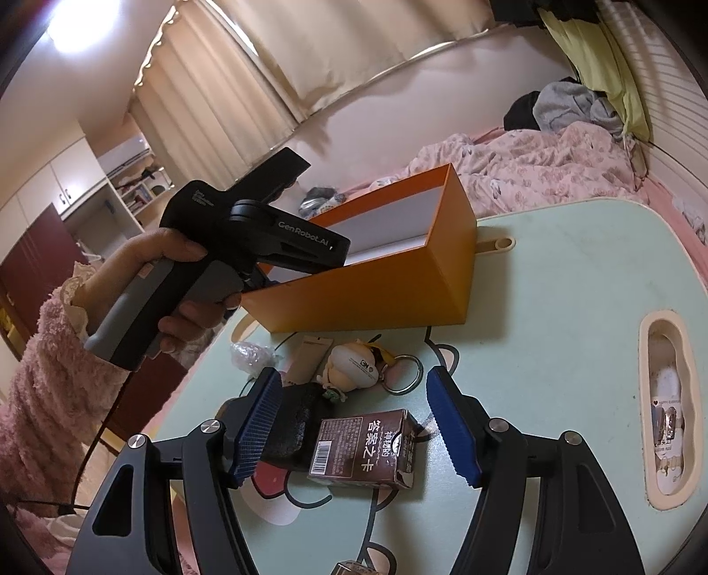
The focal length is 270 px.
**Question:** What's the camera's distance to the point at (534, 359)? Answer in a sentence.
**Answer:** It's roughly 4.9in from the lens.

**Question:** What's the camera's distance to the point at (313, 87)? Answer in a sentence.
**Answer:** It's roughly 47.4in from the lens.

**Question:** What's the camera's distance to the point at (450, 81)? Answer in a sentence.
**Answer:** It's roughly 37.3in from the lens.

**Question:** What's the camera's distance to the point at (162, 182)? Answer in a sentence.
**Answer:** It's roughly 78.9in from the lens.

